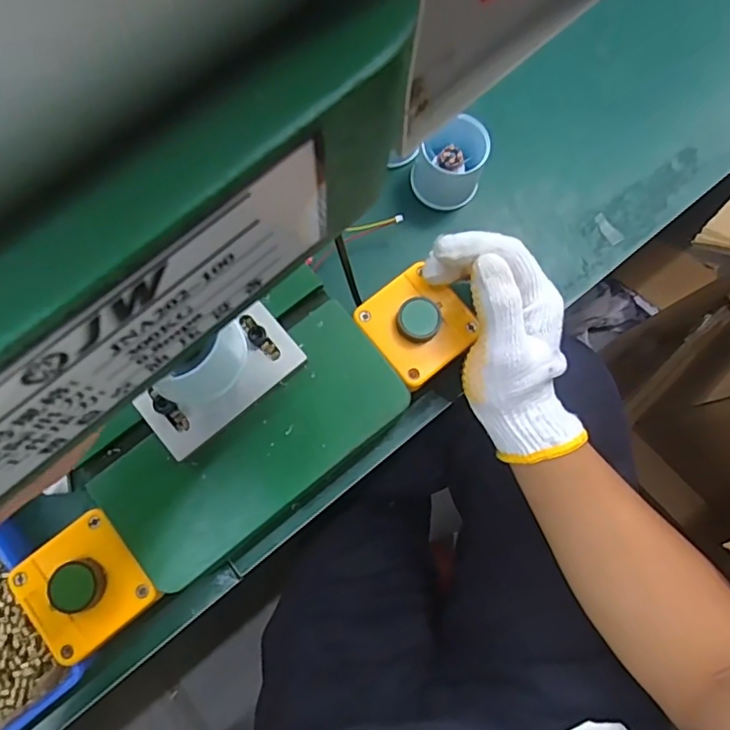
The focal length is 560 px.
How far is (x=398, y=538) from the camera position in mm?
564

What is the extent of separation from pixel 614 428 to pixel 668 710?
0.660 ft

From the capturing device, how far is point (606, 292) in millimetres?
1184

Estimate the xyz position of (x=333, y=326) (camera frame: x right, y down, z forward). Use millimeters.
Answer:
(-20, -25, 363)

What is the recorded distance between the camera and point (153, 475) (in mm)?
337

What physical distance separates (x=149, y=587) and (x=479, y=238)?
0.287 metres

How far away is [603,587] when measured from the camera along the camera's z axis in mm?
386

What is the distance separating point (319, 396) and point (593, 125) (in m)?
0.355

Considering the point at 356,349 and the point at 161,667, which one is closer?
the point at 356,349

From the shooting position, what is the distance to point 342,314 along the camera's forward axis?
366mm

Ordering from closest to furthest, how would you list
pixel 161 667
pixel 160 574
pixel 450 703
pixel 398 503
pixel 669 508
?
pixel 160 574
pixel 450 703
pixel 398 503
pixel 669 508
pixel 161 667

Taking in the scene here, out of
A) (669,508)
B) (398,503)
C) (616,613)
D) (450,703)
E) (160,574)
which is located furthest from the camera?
(669,508)

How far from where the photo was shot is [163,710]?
1034mm

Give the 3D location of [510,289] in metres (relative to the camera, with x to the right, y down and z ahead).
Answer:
(0.085, -0.044, 0.325)

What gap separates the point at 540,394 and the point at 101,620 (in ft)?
0.986

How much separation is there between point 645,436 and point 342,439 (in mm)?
509

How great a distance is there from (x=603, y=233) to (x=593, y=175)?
0.057 metres

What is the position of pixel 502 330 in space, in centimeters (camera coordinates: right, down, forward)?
(8.0, -2.0, 32.3)

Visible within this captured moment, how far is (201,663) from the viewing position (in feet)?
3.585

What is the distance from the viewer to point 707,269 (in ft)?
3.379

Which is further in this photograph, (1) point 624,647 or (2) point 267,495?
(1) point 624,647

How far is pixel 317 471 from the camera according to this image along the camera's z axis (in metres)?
0.344
